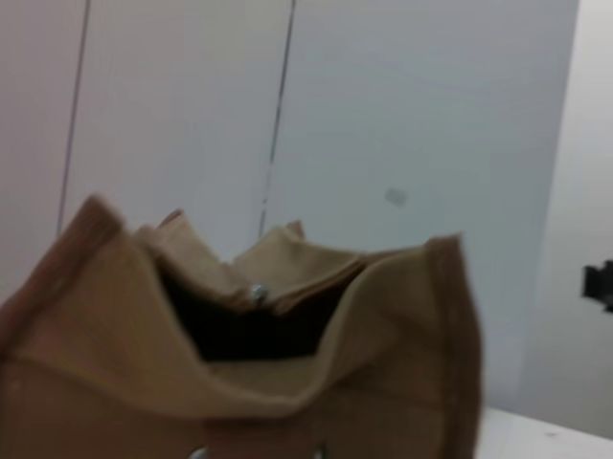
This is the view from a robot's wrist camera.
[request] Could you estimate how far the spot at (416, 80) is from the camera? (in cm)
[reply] About 87.9 centimetres
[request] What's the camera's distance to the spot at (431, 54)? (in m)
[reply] About 0.873 metres
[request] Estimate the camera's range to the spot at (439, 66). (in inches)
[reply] About 34.3 inches
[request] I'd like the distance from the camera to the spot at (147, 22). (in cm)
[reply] About 65.1 centimetres
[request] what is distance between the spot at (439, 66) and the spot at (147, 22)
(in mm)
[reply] About 436 millimetres
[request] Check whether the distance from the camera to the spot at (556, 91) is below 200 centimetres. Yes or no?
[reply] Yes
